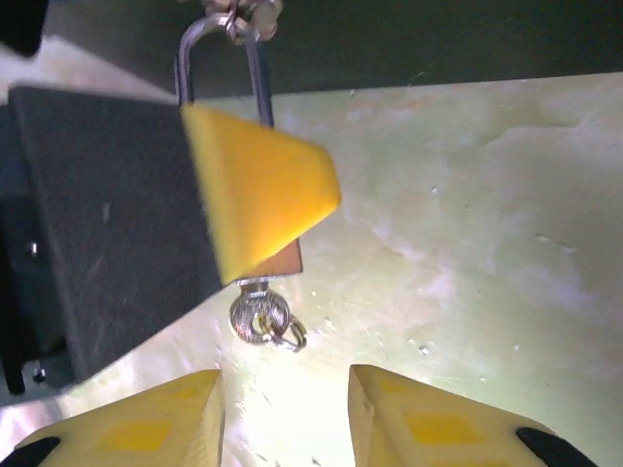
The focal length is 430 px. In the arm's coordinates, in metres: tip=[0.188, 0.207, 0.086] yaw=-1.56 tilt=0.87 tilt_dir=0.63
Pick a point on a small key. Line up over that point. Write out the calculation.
Small key: at (259, 314)
Going straight down, the gripper lands at: (402, 360)
Gap right in the image ≈ -0.013 m
Gap up in the image ≈ 0.016 m
Image right, in the arm's axes = (cos(yaw), sin(yaw)) = (cos(-1.56), sin(-1.56)) = (0.011, -1.000)
Image up, in the arm's axes = (-sin(yaw), cos(yaw)) = (1.000, 0.011)
Move = gap right × image right + gap up × image up = -0.013 × (0.011, -1.000) + 0.016 × (1.000, 0.011) = (0.016, 0.013) m
New position = tip + move = (0.188, 0.207) + (0.016, 0.013) = (0.204, 0.220) m
Distance to move = √(0.016² + 0.013²) = 0.021 m
Lined up already (within 0.02 m)? 0.021 ≥ 0.02, so no
